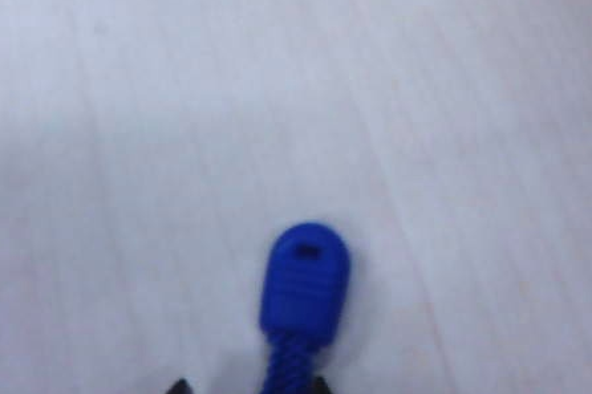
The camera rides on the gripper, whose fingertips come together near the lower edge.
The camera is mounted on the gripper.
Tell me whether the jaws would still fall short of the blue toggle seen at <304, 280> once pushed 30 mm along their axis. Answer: no
